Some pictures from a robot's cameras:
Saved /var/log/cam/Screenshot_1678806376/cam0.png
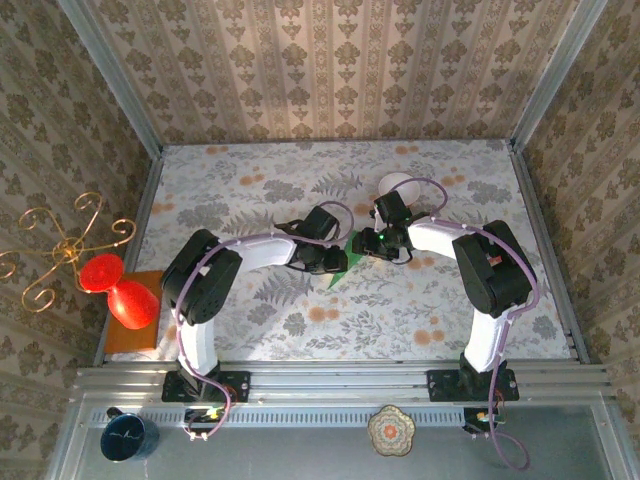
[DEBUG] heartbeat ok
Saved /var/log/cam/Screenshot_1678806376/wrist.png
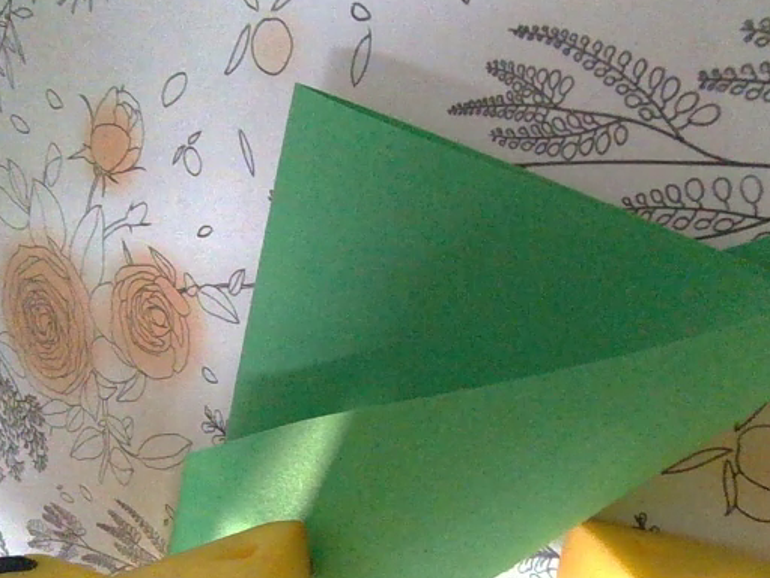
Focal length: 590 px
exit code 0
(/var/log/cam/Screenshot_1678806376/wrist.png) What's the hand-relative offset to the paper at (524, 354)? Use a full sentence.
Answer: For the jaws to reach the paper at (524, 354), they need to travel 1.1 cm right, 3.3 cm up and 0.2 cm forward.
